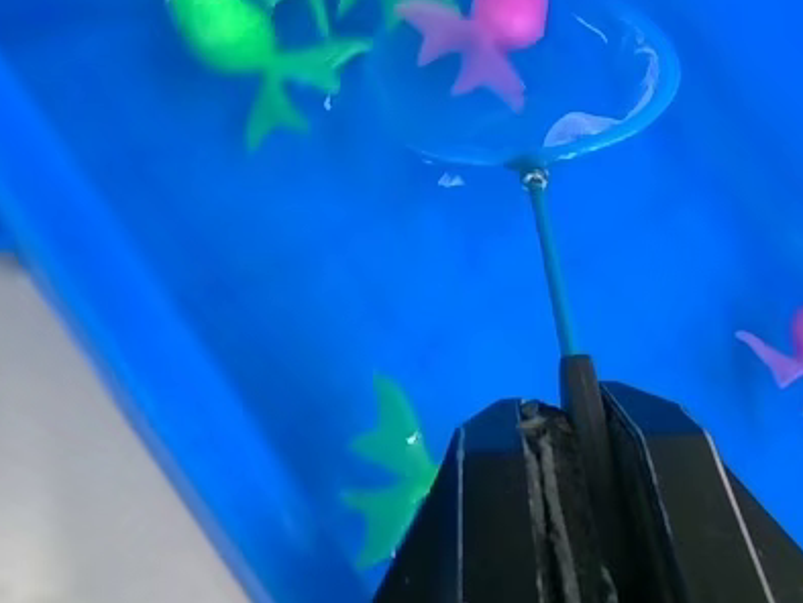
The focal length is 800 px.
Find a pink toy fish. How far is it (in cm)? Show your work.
Location: (494, 17)
Edges: (395, 10), (533, 45)
Span in the image = √((533 − 395)² + (45 − 10)²) = 142 px
Physical span ≈ 3.1 cm
Distance from the camera = focal length × physical span ÷ span in the image = 800 × 3.1 ÷ 142 = 17.5 cm
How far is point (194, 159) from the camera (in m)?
0.165
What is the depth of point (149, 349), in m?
0.100
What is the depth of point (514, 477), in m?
0.073
